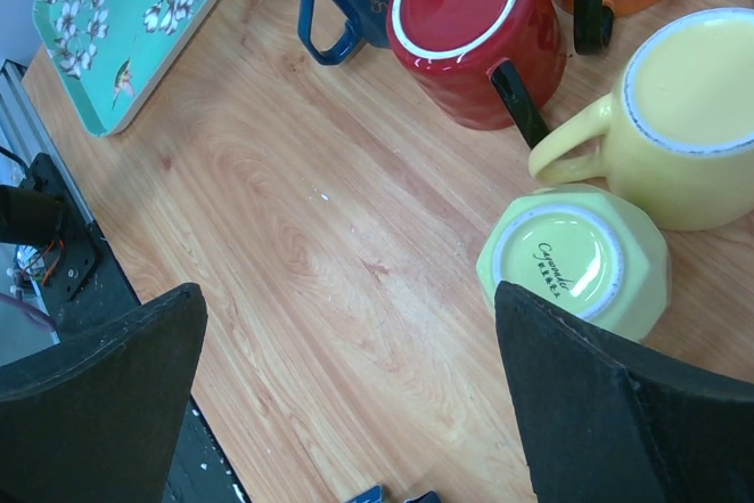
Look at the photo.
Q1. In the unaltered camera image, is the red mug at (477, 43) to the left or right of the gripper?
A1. right

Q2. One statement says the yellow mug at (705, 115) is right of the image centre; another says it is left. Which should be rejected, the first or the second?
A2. the second

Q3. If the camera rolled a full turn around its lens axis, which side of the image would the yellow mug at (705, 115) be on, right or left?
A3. right

